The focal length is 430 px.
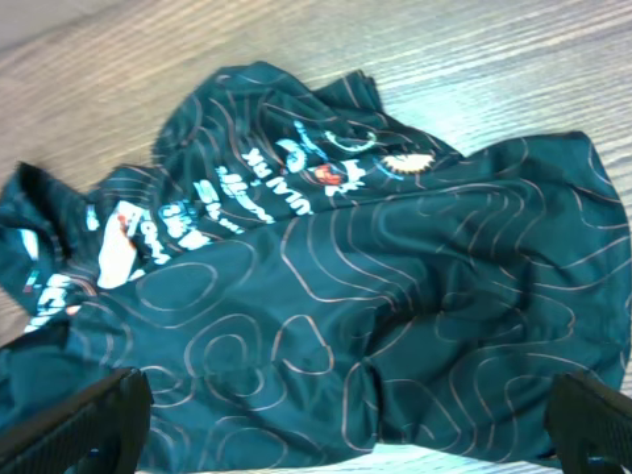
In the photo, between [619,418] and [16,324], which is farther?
[16,324]

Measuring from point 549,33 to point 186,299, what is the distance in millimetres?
347

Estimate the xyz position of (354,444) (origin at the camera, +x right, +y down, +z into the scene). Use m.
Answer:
(0.030, 0.158, 0.323)

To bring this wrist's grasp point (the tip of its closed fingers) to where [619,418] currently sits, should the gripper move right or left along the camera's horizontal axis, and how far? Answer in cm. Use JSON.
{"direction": "right", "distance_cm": 4.4}

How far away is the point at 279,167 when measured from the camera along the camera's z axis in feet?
1.098

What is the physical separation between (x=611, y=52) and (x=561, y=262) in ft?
0.526

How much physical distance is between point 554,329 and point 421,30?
0.252 meters

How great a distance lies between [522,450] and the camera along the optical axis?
0.296m

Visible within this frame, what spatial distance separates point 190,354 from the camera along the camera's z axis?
34.8cm

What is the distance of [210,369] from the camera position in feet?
1.146

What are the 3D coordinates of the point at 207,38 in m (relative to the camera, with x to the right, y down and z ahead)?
(-0.096, -0.176, 0.385)

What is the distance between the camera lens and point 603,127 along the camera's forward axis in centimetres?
29.7

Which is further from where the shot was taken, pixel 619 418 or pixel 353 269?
pixel 353 269

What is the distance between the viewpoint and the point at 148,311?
347mm

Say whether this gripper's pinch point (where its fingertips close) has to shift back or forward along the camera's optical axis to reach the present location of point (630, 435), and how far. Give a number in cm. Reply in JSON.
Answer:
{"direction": "back", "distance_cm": 2.9}

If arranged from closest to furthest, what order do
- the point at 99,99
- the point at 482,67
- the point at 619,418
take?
the point at 619,418 < the point at 482,67 < the point at 99,99

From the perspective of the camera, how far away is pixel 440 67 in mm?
330

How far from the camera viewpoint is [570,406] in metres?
0.083

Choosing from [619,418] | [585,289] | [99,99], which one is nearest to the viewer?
[619,418]

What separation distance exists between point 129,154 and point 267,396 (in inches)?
9.79

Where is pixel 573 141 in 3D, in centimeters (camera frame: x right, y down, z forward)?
(18.8, -7.0, 29.6)

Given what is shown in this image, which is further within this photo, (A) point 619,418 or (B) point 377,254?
(B) point 377,254

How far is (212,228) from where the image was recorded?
13.71 inches

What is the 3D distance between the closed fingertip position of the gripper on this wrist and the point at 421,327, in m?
0.219

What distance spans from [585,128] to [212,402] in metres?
0.361

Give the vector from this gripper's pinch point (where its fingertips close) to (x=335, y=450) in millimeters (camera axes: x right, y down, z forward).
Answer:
(9, 133, 239)

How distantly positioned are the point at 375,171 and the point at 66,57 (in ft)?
1.084
